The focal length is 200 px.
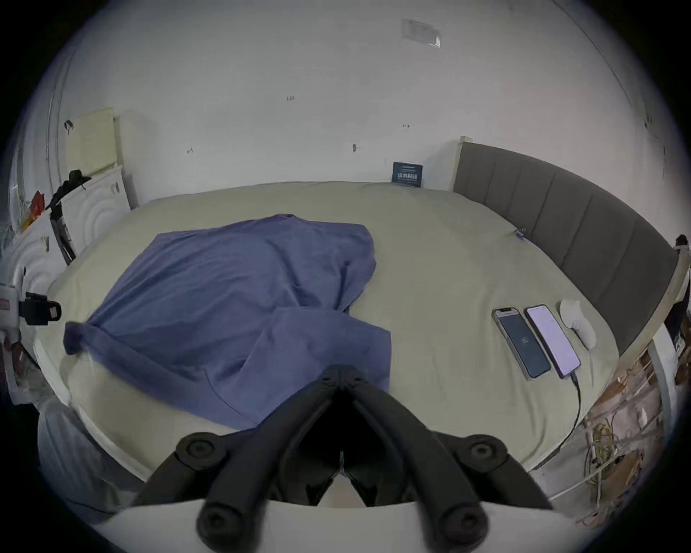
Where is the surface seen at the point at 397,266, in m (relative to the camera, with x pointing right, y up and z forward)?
(0.098, 0.020, 0.379)

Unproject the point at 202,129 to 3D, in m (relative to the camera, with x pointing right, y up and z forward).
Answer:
(-0.823, 0.846, 0.774)

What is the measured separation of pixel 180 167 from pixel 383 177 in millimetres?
1271

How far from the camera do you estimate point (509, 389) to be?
0.19 m

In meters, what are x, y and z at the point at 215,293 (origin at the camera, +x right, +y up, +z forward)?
(-0.175, -0.023, 0.238)

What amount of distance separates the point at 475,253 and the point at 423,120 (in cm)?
90.4

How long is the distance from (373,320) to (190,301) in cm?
25.5

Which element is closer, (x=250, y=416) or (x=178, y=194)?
(x=250, y=416)

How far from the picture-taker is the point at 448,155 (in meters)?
0.96

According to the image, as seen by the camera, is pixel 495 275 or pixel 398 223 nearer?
pixel 495 275

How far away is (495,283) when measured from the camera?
1.138 feet

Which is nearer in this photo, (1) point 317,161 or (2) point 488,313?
(2) point 488,313

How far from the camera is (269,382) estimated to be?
6.40 inches

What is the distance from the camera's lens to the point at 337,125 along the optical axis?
869 mm

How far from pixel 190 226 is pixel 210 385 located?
21.33 inches

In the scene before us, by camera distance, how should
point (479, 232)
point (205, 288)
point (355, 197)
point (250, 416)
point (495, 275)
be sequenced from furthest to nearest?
point (355, 197) > point (479, 232) > point (495, 275) > point (205, 288) > point (250, 416)

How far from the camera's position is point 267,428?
5.4 cm

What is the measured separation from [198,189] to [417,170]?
133.9cm

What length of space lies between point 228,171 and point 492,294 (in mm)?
1321

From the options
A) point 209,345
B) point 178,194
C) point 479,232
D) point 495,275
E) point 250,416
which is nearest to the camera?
point 250,416

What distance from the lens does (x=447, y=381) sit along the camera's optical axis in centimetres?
20.8

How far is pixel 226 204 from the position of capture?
0.65 meters

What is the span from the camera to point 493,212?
2.165 feet
